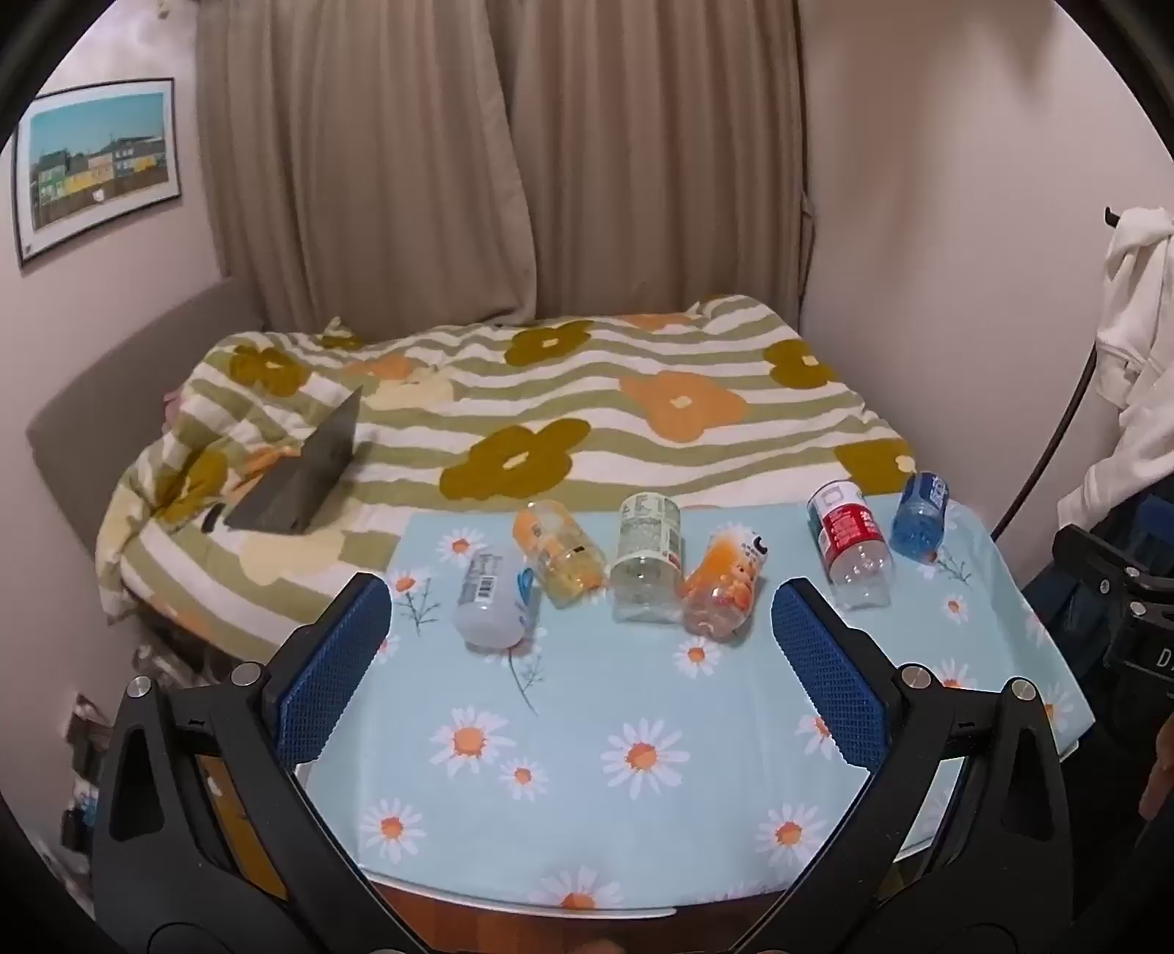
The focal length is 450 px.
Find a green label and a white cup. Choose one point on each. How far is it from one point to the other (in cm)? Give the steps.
Green label: at (646, 558), depth ≈ 36.8 cm
White cup: at (490, 602), depth ≈ 34.1 cm
Gap across the image ≈ 13.1 cm
Depth gap = 36.8 - 34.1 = 2.7 cm
Total distance = sqrt(gap across the image^2 + depth gap^2) = sqrt(13.1^2 + 2.7^2) = 13.4 cm
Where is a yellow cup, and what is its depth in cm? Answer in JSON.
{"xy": [560, 551], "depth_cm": 38.3}
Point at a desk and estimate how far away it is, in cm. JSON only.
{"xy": [661, 823], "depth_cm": 23.2}
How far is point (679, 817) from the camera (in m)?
0.234
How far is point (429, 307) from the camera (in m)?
1.496
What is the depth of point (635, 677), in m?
0.336
